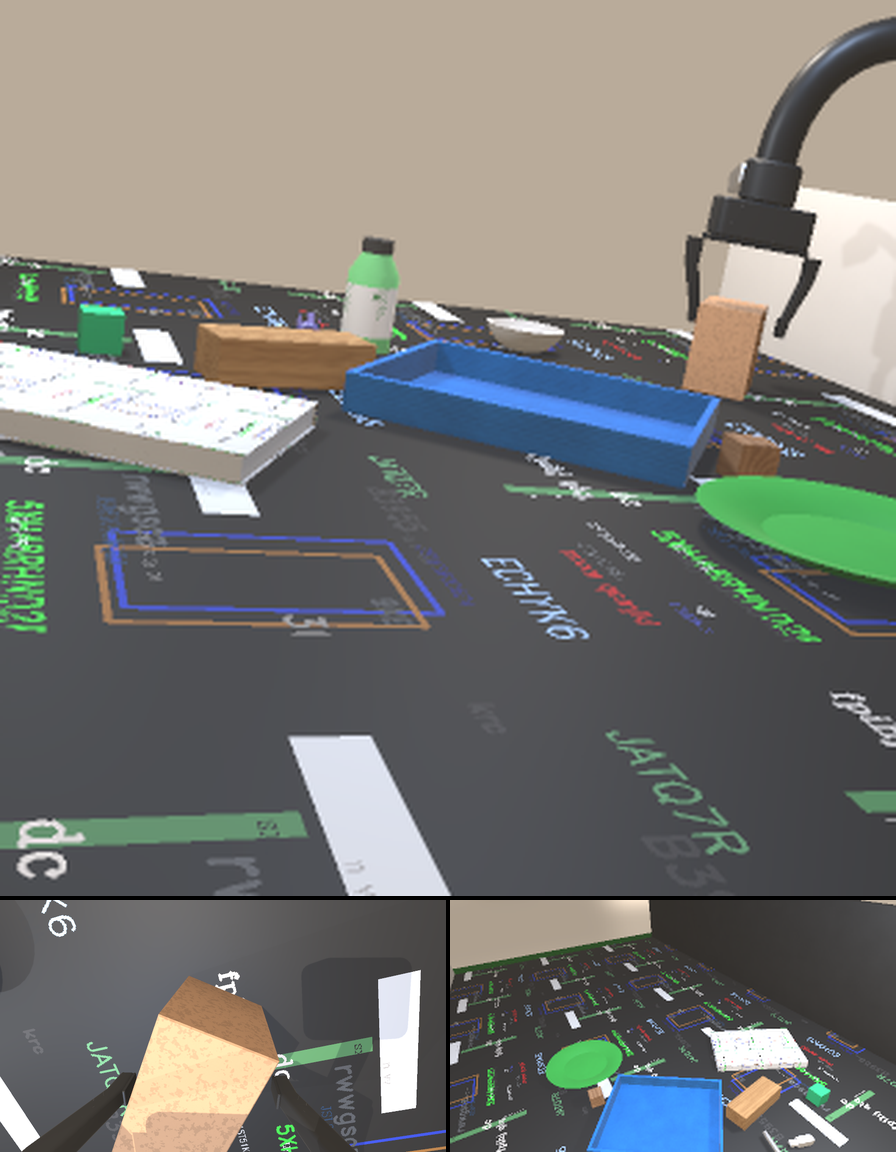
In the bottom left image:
### Identify the one closer to the camera: the spot at (x=61, y=1106) or the box located at (x=198, y=1073). Reply in plain English.
The box located at (x=198, y=1073) is closer.

### Identify the one closer to the camera: the spot at (x=106, y=940) or the spot at (x=388, y=1090). Reply in plain English.
The spot at (x=106, y=940) is closer.

### Identify the one closer to the camera: the spot at (x=14, y=1039) or the spot at (x=337, y=968). Reply in plain English.
The spot at (x=337, y=968) is closer.

